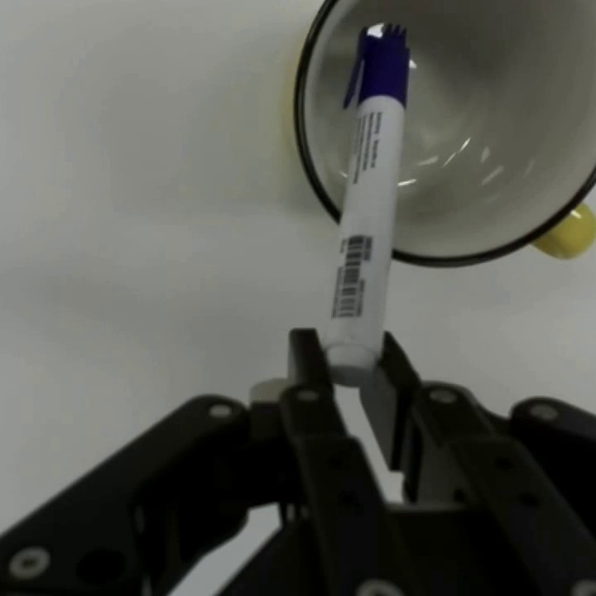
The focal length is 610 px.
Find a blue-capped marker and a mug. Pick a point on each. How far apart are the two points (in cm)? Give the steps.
Blue-capped marker: at (351, 334), depth ≈ 15.6 cm
Mug: at (520, 69), depth ≈ 21.9 cm
Offset in the image plane ≈ 11.7 cm
Depth offset = 21.9 - 15.6 = 6.3 cm
Distance = sqrt(offset in the image plane^2 + depth offset^2) = sqrt(11.7^2 + 6.3^2) = 13.3 cm
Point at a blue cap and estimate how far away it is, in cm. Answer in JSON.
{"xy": [381, 64], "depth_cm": 19.1}
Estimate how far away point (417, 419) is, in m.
0.121
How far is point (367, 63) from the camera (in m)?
0.195
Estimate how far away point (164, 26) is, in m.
0.244
